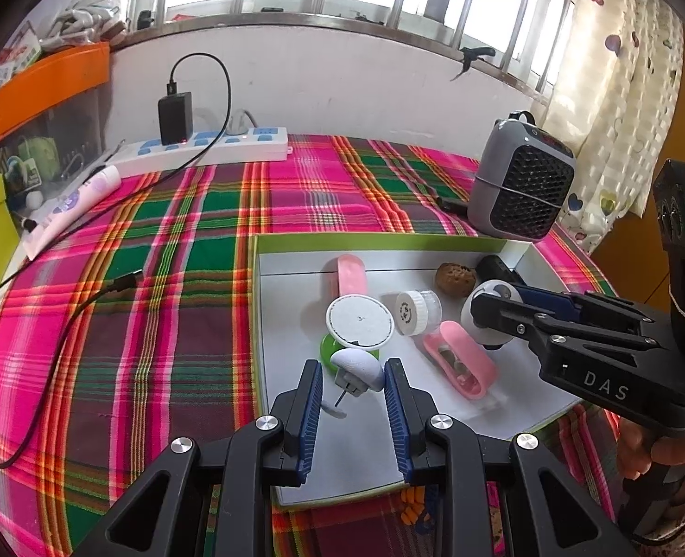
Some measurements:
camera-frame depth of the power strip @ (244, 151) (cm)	31
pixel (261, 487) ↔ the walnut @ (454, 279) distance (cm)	18
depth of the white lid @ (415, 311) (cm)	16
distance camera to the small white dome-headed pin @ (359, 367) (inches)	4
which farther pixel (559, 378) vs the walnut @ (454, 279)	walnut @ (454, 279)
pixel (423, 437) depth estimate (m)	0.07
